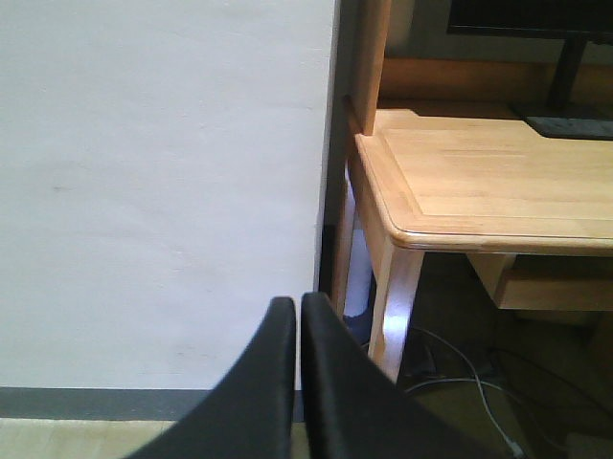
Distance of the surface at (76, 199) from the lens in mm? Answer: about 829 mm
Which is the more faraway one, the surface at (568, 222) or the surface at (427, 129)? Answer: the surface at (427, 129)
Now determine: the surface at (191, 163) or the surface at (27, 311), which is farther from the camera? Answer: the surface at (27, 311)
